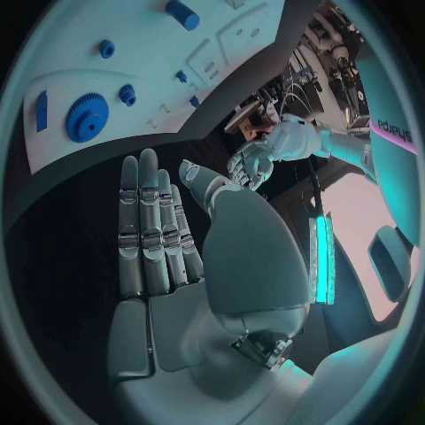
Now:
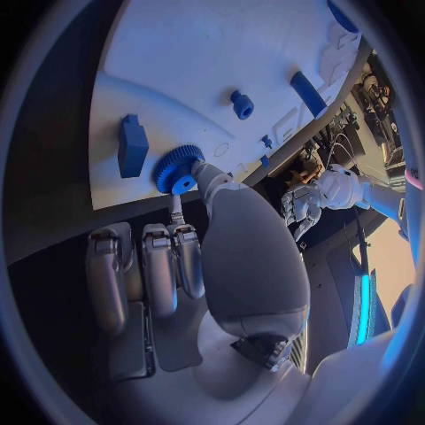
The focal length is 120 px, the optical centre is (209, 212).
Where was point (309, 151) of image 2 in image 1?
[265, 106]
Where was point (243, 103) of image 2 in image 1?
[104, 45]
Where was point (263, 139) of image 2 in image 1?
[177, 75]
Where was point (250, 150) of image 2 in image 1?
[166, 90]
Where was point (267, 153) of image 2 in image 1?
[197, 94]
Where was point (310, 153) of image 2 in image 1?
[266, 107]
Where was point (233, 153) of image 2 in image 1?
[143, 94]
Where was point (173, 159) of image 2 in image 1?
[74, 109]
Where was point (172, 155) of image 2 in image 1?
[74, 106]
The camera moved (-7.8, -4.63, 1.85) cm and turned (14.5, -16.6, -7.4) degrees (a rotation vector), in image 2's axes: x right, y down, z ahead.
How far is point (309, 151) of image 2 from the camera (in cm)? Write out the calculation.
In image 1: (265, 106)
Lens distortion: too large to triangulate
Estimated depth ~ 107.2 cm
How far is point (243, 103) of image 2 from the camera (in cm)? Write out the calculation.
In image 1: (104, 45)
Lens distortion: too large to triangulate
Estimated depth ~ 6.5 cm
